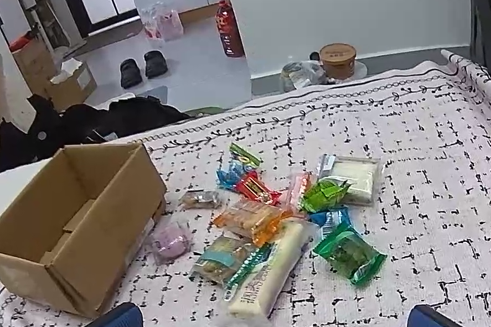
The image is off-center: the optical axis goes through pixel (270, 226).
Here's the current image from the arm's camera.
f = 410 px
Tell me the x, y and z of the green foil snack packet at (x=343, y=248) as seen from the camera, in m, with x right, y down, z forward.

(0.065, 0.038, 0.379)

